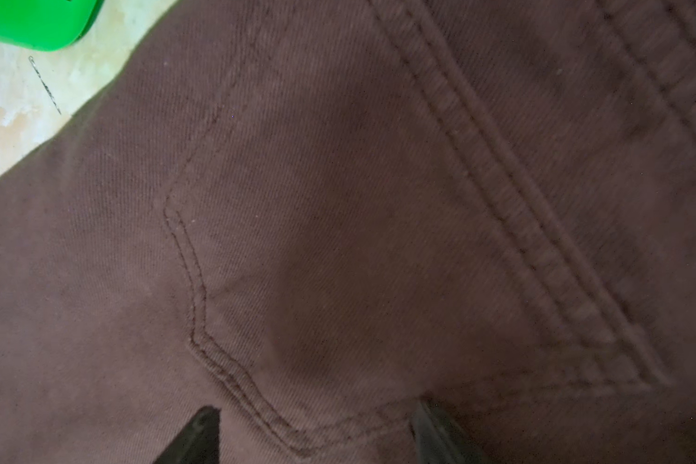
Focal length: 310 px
1. Which way is the cloth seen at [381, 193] from the gripper, left or right?
Right, I think.
2. Which way is the green basket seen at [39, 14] from the gripper, left or right?
Left, I think.
3. How much further along its pointing direction must the tool tip go to reach the level of the cloth (cm)?
3.4cm or so.
4. How far does the hand have to reach forward to get level with the green basket (cm)?
Still 11.0cm.
5. In the gripper frame, what's the up/down move from the current aim to the cloth (cm)?
That's 6.0cm up, gripper frame.
